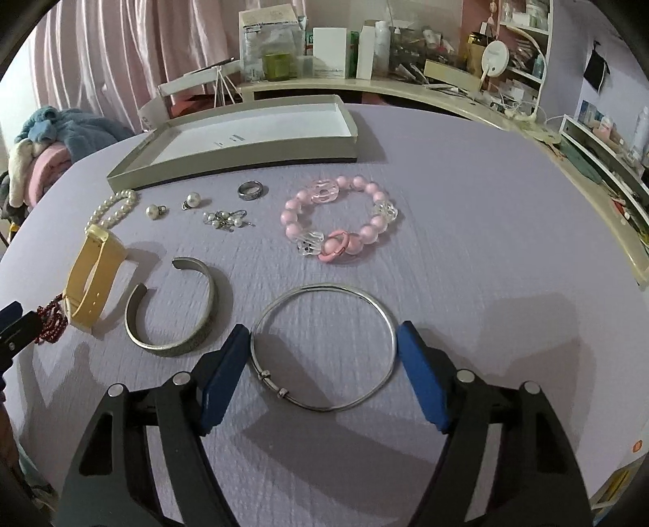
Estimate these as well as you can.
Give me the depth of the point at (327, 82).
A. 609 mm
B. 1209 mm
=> A. 609 mm
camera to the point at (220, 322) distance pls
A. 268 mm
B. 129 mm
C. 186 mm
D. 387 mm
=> B. 129 mm
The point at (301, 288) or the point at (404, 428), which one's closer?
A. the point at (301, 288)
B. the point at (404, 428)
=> B. the point at (404, 428)
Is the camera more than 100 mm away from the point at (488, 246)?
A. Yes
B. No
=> A. Yes
